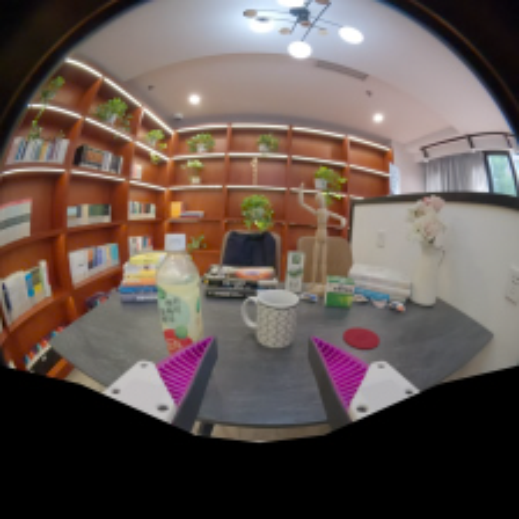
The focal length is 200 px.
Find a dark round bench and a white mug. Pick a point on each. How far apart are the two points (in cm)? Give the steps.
Dark round bench: at (360, 339), depth ≈ 38.0 cm
White mug: at (274, 318), depth ≈ 35.2 cm
Offset in the image plane ≈ 20.6 cm
Depth offset = 38.0 - 35.2 = 2.8 cm
Total distance = √(offset in the image plane² + depth offset²) = √(20.6² + 2.8²) = 20.8 cm
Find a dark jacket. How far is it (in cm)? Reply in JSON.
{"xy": [251, 244], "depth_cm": 127.2}
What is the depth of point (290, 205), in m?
2.600
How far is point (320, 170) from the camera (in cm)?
225.3
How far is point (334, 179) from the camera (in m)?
2.298
